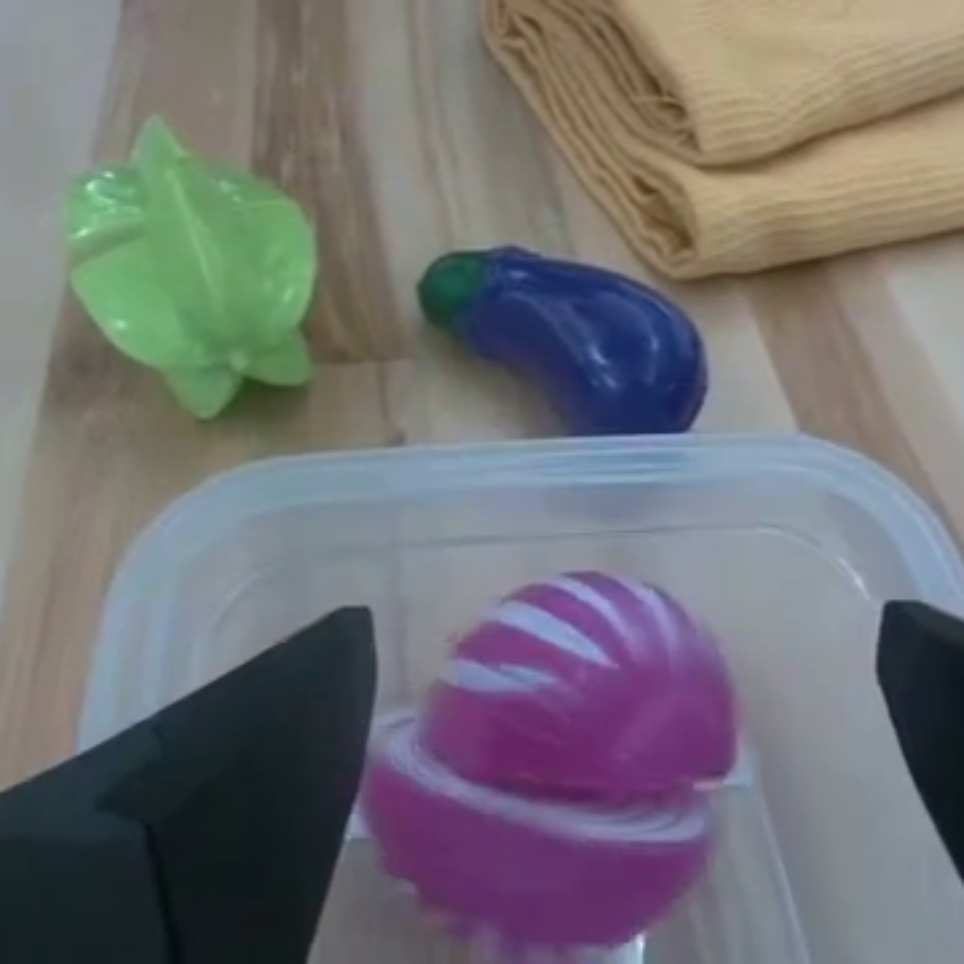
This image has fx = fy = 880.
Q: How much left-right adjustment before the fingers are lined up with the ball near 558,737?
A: Left 0.9 centimetres.
